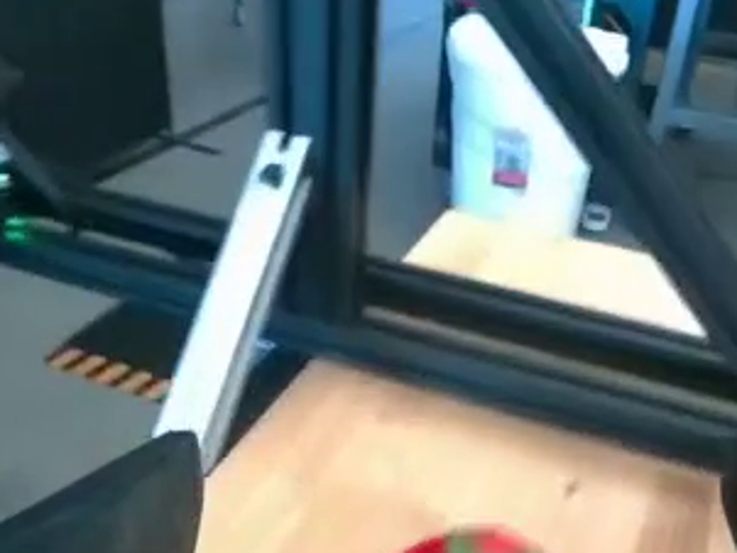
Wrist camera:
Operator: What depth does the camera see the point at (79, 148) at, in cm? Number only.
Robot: 261.0
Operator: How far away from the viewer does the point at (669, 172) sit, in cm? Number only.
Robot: 27.6
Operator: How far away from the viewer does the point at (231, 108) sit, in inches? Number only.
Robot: 130.6
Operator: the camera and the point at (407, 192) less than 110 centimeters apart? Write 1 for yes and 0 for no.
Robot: 0
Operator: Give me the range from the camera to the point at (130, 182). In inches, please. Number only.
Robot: 105.7
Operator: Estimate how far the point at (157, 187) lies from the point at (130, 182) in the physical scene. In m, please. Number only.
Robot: 0.096
